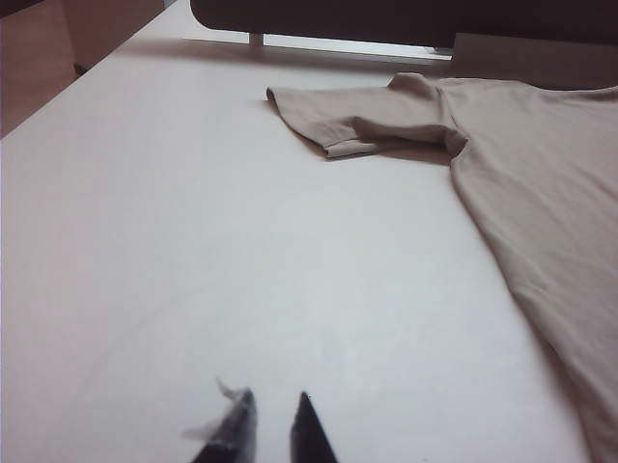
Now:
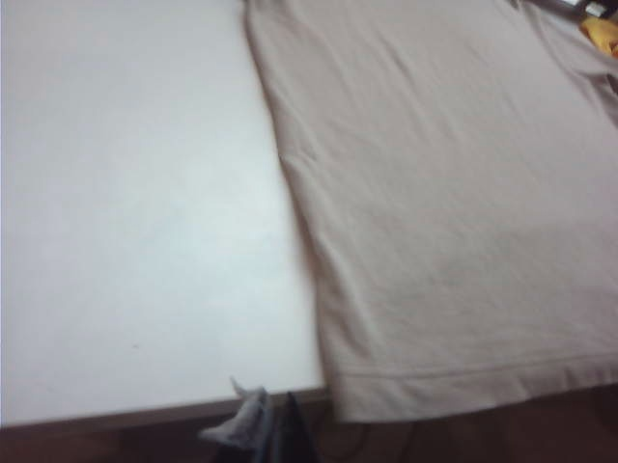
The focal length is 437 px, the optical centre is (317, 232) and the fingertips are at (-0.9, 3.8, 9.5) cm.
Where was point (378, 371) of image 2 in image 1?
out of view
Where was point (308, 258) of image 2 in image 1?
[560, 382]
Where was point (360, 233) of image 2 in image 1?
[612, 357]
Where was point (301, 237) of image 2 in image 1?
[548, 361]
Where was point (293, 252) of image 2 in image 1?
[544, 375]
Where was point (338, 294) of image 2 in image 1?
[608, 421]
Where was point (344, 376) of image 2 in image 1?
out of view
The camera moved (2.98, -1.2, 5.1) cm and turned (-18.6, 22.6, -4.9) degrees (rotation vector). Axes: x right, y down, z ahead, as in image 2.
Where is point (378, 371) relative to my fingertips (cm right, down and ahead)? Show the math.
In image 1: out of view, so can't triangulate
Depth by eye ≈ 21.2 cm
Right of the camera = (x − centre x) × depth ÷ focal length = (378 − 317) × 21.2 ÷ 437 = 3.0 cm
Down from the camera = (y − centre y) × depth ÷ focal length = (371 − 232) × 21.2 ÷ 437 = 6.7 cm
Offset = (right, down, depth) − fingertips = (3.0, 6.7, 21.2) − (-0.9, 3.8, 9.5) = (3.9, 2.9, 11.7) cm
Is that point where the fingertips would close? no
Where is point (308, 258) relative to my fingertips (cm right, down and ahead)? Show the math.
In image 1: (560, 382)
Lens distortion: small
With the camera's turn undone = (560, 382) rotated by (18.6, -22.6, 4.9) degrees = (353, 235)
Parallax in x = 353 − 308 = 45 px
Pixels from centre = 353 − 317 = 36 px
Depth = (focal length × move right − pixels from centre × move ahead) ÷ parallax = (437 × 2.98 − 36 × 5.1) ÷ 45 = (1302.26 − 183.6) ÷ 45 = 1118.66 ÷ 45 = 24.9 cm
Right of the camera = (x − centre x) × depth ÷ focal length = (308 − 317) × 24.9 ÷ 437 = -0.5 cm
Down from the camera = (y − centre y) × depth ÷ focal length = (258 − 232) × 24.9 ÷ 437 = 1.5 cm
Offset = (right, down, depth) − fingertips = (-0.5, 1.5, 24.9) − (-0.9, 3.8, 9.5) = (0.4, -2.3, 15.4) cm
Is that point where the fingertips would close? no
